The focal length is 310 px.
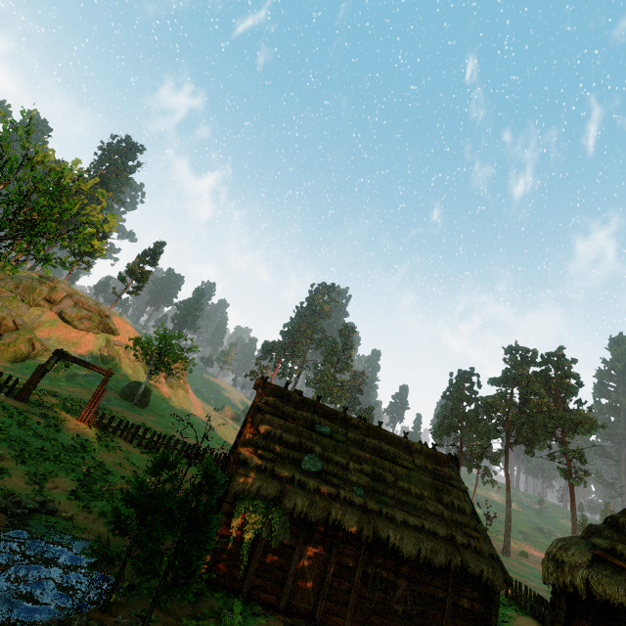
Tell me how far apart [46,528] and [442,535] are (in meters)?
15.3

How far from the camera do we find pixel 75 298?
1905 inches

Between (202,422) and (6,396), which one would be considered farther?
(202,422)

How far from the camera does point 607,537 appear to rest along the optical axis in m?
10.1

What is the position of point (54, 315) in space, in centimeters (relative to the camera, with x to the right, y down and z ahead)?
(-3756, 35, 4544)

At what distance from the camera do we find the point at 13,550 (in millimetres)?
9672

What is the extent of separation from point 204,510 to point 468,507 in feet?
45.5

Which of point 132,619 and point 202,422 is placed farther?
point 202,422

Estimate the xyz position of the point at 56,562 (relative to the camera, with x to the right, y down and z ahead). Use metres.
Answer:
(-8.13, 7.91, 9.91)

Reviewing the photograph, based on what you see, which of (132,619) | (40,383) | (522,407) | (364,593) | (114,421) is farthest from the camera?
(522,407)

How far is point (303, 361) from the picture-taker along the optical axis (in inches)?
3073

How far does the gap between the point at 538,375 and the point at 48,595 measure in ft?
245

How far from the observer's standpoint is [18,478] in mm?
13477

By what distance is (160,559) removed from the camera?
6.68 m

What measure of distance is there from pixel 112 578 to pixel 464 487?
15.9m

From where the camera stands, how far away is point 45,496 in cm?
1292

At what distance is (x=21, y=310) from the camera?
4281 cm

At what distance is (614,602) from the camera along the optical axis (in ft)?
28.2

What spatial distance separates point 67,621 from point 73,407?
23.8m

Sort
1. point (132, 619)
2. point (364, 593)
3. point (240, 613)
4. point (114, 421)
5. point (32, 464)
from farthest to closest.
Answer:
point (114, 421)
point (32, 464)
point (364, 593)
point (240, 613)
point (132, 619)

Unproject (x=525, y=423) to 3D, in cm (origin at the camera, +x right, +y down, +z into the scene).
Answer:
(3738, 1934, 5500)

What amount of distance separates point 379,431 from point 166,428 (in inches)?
1130

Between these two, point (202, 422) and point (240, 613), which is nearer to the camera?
point (240, 613)
